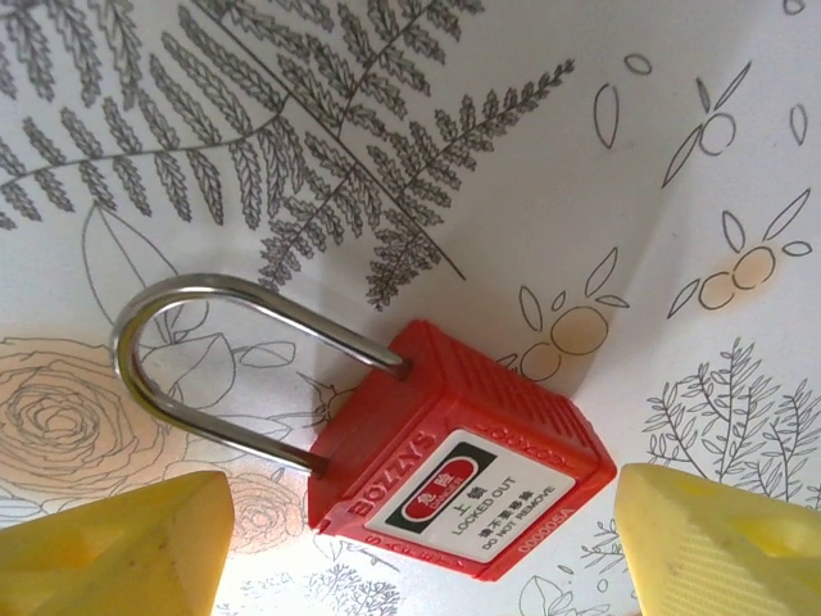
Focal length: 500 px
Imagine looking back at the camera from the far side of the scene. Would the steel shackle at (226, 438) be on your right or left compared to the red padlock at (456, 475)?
right
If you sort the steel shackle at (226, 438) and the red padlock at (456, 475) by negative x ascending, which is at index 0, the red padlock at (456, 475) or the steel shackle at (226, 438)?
the red padlock
